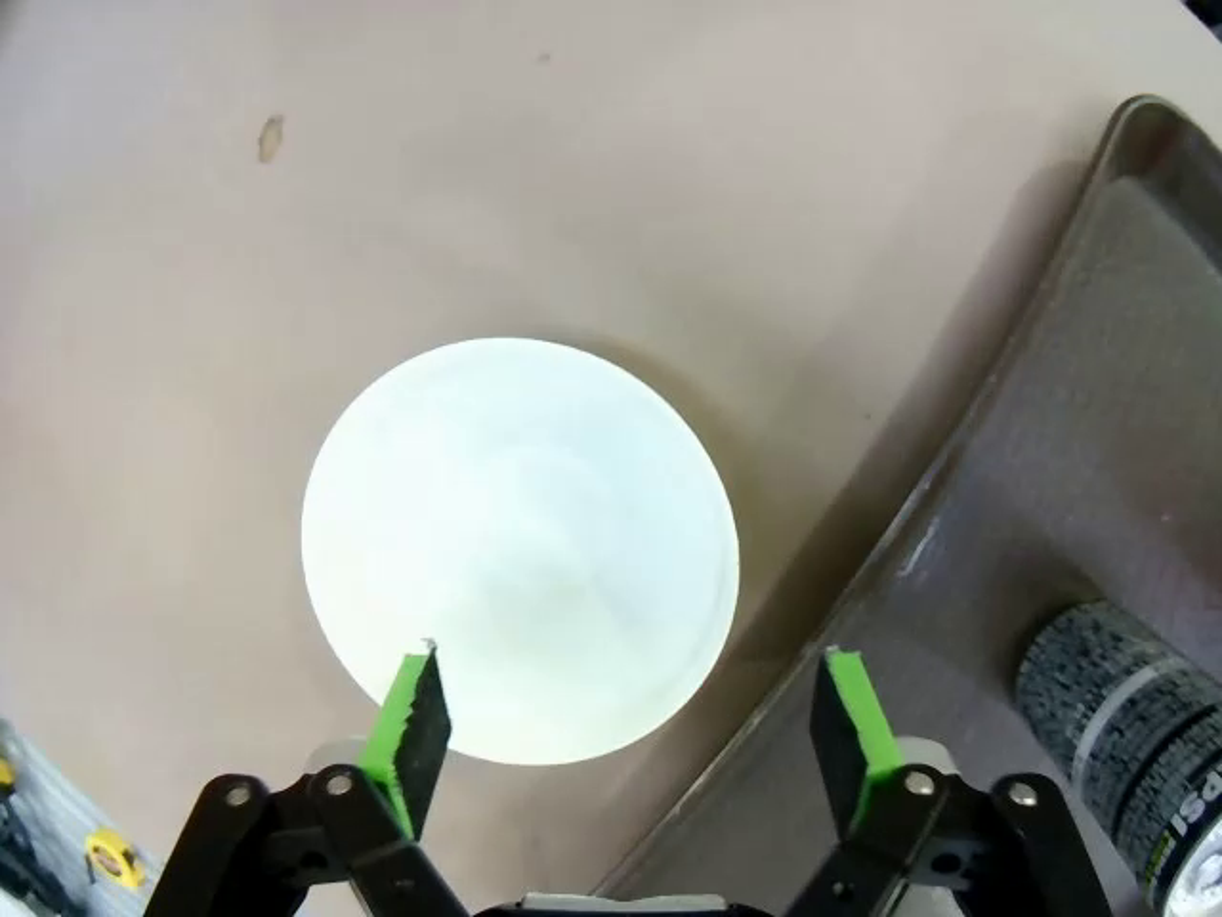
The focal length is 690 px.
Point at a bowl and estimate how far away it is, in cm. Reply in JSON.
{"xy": [522, 549], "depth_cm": 17.4}
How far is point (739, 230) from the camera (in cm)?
19.2
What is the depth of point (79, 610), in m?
0.248
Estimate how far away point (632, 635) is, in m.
0.171
